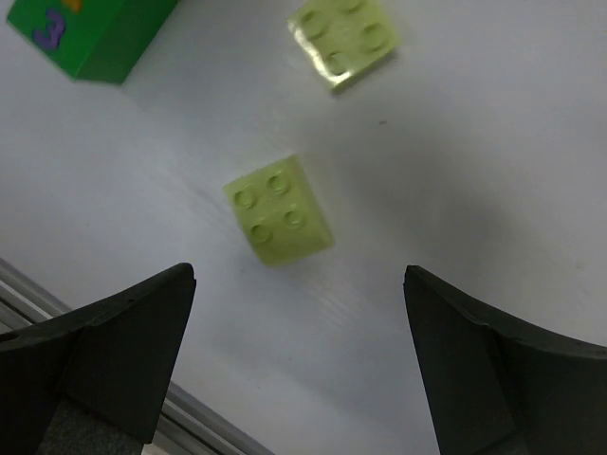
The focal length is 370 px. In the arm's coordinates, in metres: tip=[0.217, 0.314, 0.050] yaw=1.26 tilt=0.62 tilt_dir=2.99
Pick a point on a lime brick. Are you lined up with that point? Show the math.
Lime brick: pixel (285, 227)
Spot straight below the gripper: (302, 260)
Offset right in the picture ~ -0.007 m
Offset up in the picture ~ 0.015 m
Picture right, in the arm's axes = (cos(yaw), sin(yaw)) = (cos(1.26), sin(1.26)) = (0.306, 0.952)
Picture up, in the arm's axes = (-sin(yaw), cos(yaw)) = (-0.952, 0.306)
Move = offset right * picture right + offset up * picture up = -0.007 * (0.306, 0.952) + 0.015 * (-0.952, 0.306) = (-0.016, -0.002) m
Goal = tip + move = (0.217, 0.314) + (-0.016, -0.002) = (0.201, 0.312) m
Distance to move = sqrt((-0.016)**2 + (-0.002)**2) = 0.016 m
Lined up (within 0.02 m)? 0.016 < 0.02, so yes
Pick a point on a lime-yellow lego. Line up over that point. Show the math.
Lime-yellow lego: pixel (346, 35)
Spot straight below the gripper: (302, 260)
Offset right in the picture ~ 0.018 m
Offset up in the picture ~ 0.089 m
Picture right, in the arm's axes = (cos(yaw), sin(yaw)) = (cos(1.26), sin(1.26)) = (0.306, 0.952)
Picture up, in the arm's axes = (-sin(yaw), cos(yaw)) = (-0.952, 0.306)
Move = offset right * picture right + offset up * picture up = 0.018 * (0.306, 0.952) + 0.089 * (-0.952, 0.306) = (-0.079, 0.044) m
Goal = tip + move = (0.217, 0.314) + (-0.079, 0.044) = (0.138, 0.358) m
Distance to move = sqrt((-0.079)**2 + 0.044**2) = 0.090 m
Lined up before the move (within 0.02 m)? 0.090 >= 0.02, so no
